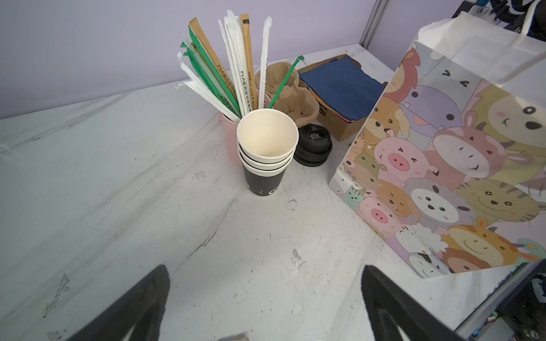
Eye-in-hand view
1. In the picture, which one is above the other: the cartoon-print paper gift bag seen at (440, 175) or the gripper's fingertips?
The cartoon-print paper gift bag seen at (440, 175).
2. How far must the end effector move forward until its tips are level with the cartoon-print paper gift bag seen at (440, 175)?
~12.7 centimeters.
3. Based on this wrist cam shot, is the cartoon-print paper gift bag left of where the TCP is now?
No.
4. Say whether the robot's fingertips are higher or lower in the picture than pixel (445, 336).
Higher.
